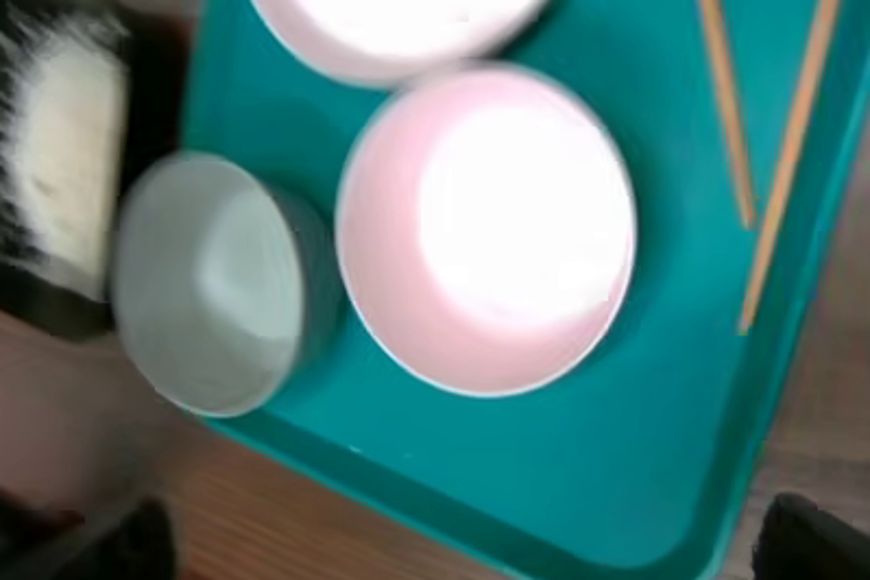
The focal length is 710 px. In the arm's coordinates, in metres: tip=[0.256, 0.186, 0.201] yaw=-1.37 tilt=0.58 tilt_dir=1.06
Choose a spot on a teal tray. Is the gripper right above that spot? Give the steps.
Teal tray: at (578, 480)
Spot straight below the gripper: (695, 336)
Offset right in the image ~ -0.046 m
Offset up in the image ~ -0.065 m
Image right, in the arm's axes = (cos(yaw), sin(yaw)) = (cos(-1.37), sin(-1.37)) = (0.199, -0.980)
Image up, in the arm's axes = (-sin(yaw), cos(yaw)) = (0.980, 0.199)
Move = offset right * image right + offset up * image up = -0.046 * (0.199, -0.980) + (-0.065) * (0.980, 0.199) = (-0.073, 0.032) m
New position = tip + move = (0.256, 0.186) + (-0.073, 0.032) = (0.183, 0.218) m
Length of the move = sqrt((-0.073)**2 + 0.032**2) = 0.080 m
Lined up (within 0.02 m)? 0.080 >= 0.02, so no
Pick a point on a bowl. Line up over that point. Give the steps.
Bowl: at (485, 223)
Spot straight below the gripper: (695, 336)
Offset right in the image ~ -0.086 m
Offset up in the image ~ 0.042 m
Image right, in the arm's axes = (cos(yaw), sin(yaw)) = (cos(-1.37), sin(-1.37)) = (0.199, -0.980)
Image up, in the arm's axes = (-sin(yaw), cos(yaw)) = (0.980, 0.199)
Move = offset right * image right + offset up * image up = -0.086 * (0.199, -0.980) + 0.042 * (0.980, 0.199) = (0.024, 0.093) m
New position = tip + move = (0.256, 0.186) + (0.024, 0.093) = (0.280, 0.279) m
Length of the move = sqrt(0.024**2 + 0.093**2) = 0.096 m
Lined up already (within 0.02 m)? 0.096 >= 0.02, so no
